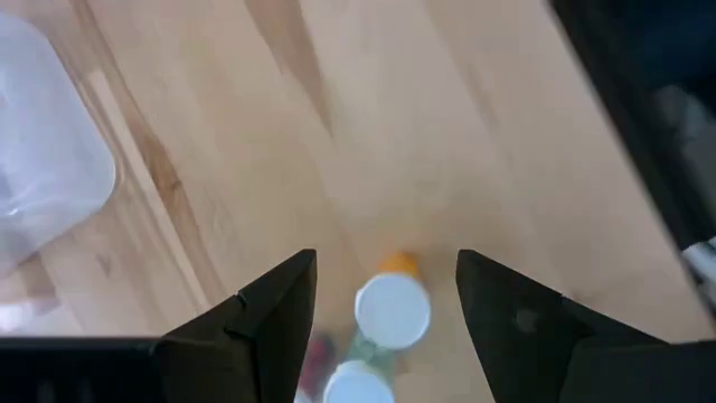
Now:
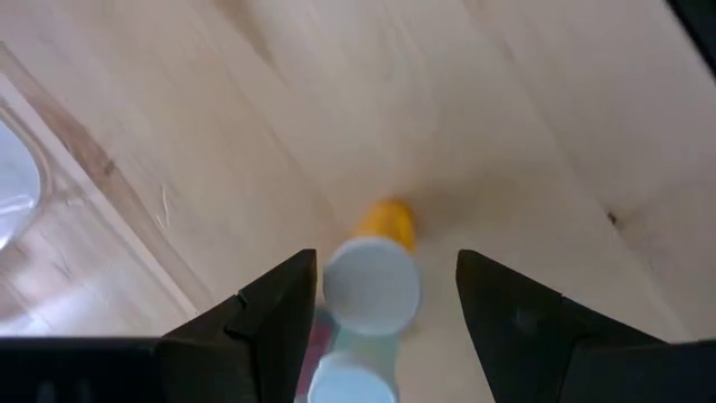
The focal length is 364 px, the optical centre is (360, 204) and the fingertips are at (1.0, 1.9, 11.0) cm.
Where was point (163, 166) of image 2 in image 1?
[222, 192]
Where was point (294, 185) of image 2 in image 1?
[330, 226]
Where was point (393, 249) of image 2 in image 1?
[407, 282]
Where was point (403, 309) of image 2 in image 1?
[414, 328]
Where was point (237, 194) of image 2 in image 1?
[279, 225]
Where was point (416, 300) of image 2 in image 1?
[425, 325]
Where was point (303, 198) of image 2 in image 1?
[335, 238]
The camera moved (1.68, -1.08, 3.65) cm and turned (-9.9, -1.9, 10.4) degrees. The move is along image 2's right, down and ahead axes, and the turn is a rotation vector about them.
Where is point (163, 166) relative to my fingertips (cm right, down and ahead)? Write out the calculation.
In image 1: (222, 192)
Lens distortion: small
With the camera's turn undone = (222, 192) rotated by (9.9, 1.9, -10.4) degrees = (228, 153)
Parallax in x = 228 - 163 = 65 px
Pixels from centre = 228 - 360 = -132 px
Depth = (focal length × move right - pixels from centre × move ahead) / parallax = (364 × 1.68 - (-132) × 3.65) / 65 = (611.52 - (-481.8)) / 65 = 1093.32 / 65 = 16.8 cm
Right of the camera = (x - centre x) × depth / focal length = (163 - 360) × 16.8 / 364 = -9.1 cm
Down from the camera = (y - centre y) × depth / focal length = (166 - 204) × 16.8 / 364 = -1.8 cm
From the fingertips = (right, down, depth) - fingertips = (-9.1, -1.8, 16.8) - (1.0, 1.9, 11.0) = (-10.1, -3.7, 5.8) cm
Would the fingertips close on that exact spot? no
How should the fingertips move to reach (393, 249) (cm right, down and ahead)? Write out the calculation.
In image 1: (407, 282)
Lens distortion: small
With the camera's turn undone = (407, 282) rotated by (9.9, 1.9, -10.4) degrees = (426, 208)
Parallax in y = 208 - 249 = -41 px
Pixels from centre = 208 - 204 = 4 px
Depth = (focal length × move down - pixels from centre × move ahead) / parallax = (364 × (-1.08) - 4 × 3.65) / (-41) = (-393.12 - 14.6) / (-41) = -407.72 / (-41) = 9.9 cm
Right of the camera = (x - centre x) × depth / focal length = (393 - 360) × 9.9 / 364 = 0.9 cm
Down from the camera = (y - centre y) × depth / focal length = (249 - 204) × 9.9 / 364 = 1.2 cm
From the fingertips = (right, down, depth) - fingertips = (0.9, 1.2, 9.9) - (1.0, 1.9, 11.0) = (-0.1, -0.7, -1.1) cm
Would the fingertips close on that exact spot? yes
